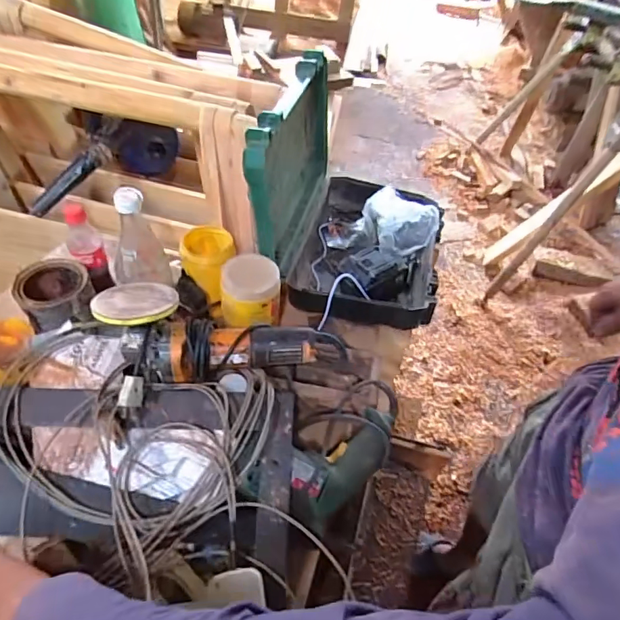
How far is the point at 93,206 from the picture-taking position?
1041mm

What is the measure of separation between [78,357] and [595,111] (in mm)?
2433

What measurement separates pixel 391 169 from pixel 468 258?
2.467 ft

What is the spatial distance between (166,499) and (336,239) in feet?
1.93

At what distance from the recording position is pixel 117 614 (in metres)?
0.34

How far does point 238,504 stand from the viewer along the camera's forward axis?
1.828 ft

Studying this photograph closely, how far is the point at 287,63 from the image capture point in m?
2.23

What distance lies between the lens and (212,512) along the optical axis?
55.7 centimetres

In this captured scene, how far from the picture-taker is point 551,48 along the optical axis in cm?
214.9

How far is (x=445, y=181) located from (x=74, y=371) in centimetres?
227.1

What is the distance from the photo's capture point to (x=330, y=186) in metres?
1.00

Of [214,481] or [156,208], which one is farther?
[156,208]

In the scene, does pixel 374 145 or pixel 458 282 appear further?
pixel 374 145

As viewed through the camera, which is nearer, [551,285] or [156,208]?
[156,208]

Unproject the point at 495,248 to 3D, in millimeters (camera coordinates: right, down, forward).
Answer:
(820, -273, 2055)

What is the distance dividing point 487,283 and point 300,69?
58.76 inches

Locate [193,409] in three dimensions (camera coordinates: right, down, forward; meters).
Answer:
(-0.152, 0.130, 0.606)

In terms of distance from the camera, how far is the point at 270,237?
2.510ft

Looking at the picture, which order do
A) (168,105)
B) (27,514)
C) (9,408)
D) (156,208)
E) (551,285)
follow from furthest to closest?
1. (551,285)
2. (156,208)
3. (168,105)
4. (9,408)
5. (27,514)

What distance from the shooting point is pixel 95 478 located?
0.59 metres

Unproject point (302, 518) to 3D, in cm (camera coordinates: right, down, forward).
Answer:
(-1.0, 26.1, 58.5)

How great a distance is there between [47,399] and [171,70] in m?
0.61

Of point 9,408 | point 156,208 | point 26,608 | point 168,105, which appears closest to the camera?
point 26,608
